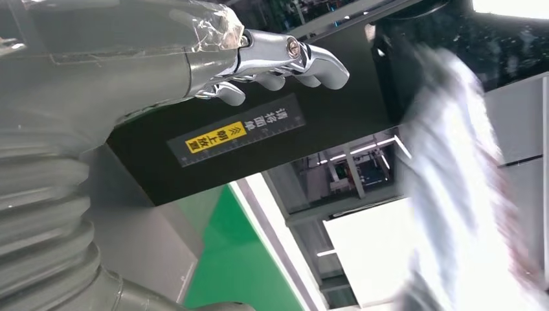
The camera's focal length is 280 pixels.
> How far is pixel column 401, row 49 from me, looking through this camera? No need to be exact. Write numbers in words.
three hundred twenty-three millimetres
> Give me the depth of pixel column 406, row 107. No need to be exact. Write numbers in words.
three hundred fifty-six millimetres
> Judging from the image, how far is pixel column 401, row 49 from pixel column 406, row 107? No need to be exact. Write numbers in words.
seventy-two millimetres
